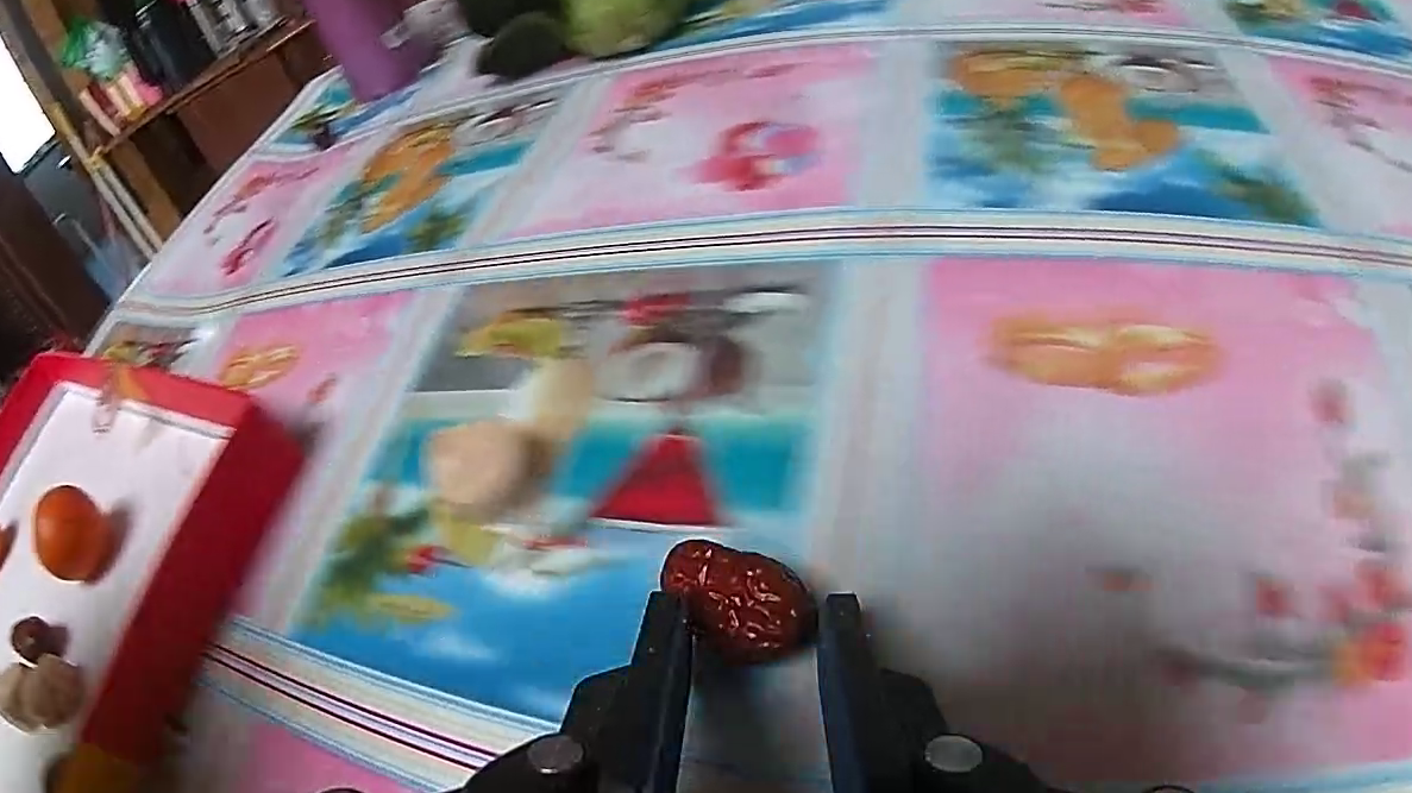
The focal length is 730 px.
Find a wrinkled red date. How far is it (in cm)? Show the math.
Pixel: (751, 605)
Edges: (689, 541), (792, 649)
Size in pixels = √((792 − 689)² + (649 − 541)²) = 149 px
Physical size ≈ 2.7 cm
Depth = focal length × physical size ÷ size in pixels = 730 × 2.7 ÷ 149 = 13.2 cm
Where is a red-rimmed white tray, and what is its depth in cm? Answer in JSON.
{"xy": [163, 439], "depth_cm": 21.7}
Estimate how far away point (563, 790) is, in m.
0.071
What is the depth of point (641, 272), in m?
0.207
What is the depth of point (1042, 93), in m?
0.225
